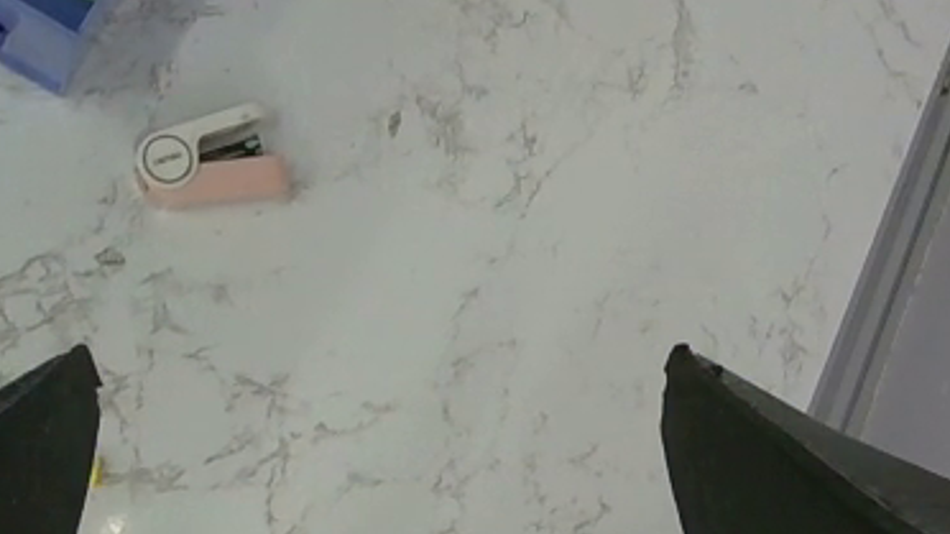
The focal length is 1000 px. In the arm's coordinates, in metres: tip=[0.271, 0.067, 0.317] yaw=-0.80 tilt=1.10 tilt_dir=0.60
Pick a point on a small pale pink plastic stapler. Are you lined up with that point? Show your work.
Small pale pink plastic stapler: at (197, 162)
Spot straight below the gripper: (153, 428)
Gap right in the image: about 0.010 m
Gap up in the image: about 0.111 m
Image right, in the arm's axes = (cos(yaw), sin(yaw)) = (cos(-0.80), sin(-0.80)) = (0.697, -0.717)
Image up, in the arm's axes = (-sin(yaw), cos(yaw)) = (0.717, 0.697)
Move = gap right * image right + gap up * image up = 0.010 * (0.697, -0.717) + 0.111 * (0.717, 0.697) = (0.087, 0.070) m
New position = tip + move = (0.271, 0.067) + (0.087, 0.070) = (0.358, 0.137) m
Distance to move = sqrt(0.087^2 + 0.070^2) = 0.112 m
Lined up (within 0.02 m)? 0.112 >= 0.02, so no
